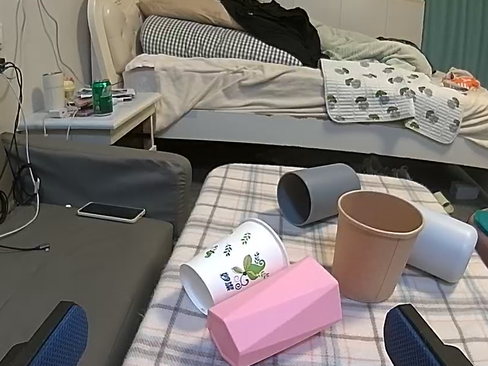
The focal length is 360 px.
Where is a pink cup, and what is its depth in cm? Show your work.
Pixel: (275, 314)
Edge pixels: (216, 344), (336, 282)
Apparent size = √((336 - 216)² + (344 - 282)²) = 135 px
Real size ≈ 10.6 cm
Distance = focal length × real size / apparent size = 360 × 10.6 / 135 = 28.3 cm
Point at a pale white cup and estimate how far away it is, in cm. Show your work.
Pixel: (252, 252)
Edge pixels: (186, 291), (278, 236)
Apparent size = √((278 - 186)² + (291 - 236)²) = 107 px
Real size ≈ 10.0 cm
Distance = focal length × real size / apparent size = 360 × 10.0 / 107 = 33.6 cm
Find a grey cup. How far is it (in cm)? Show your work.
Pixel: (308, 194)
Edge pixels: (278, 201), (360, 187)
Apparent size = √((360 - 278)² + (201 - 187)²) = 83 px
Real size ≈ 11.5 cm
Distance = focal length × real size / apparent size = 360 × 11.5 / 83 = 49.9 cm
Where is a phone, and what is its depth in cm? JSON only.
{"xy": [115, 212], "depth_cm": 87.1}
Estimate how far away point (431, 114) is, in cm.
141.3
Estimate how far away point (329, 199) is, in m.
0.456
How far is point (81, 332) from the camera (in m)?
0.100
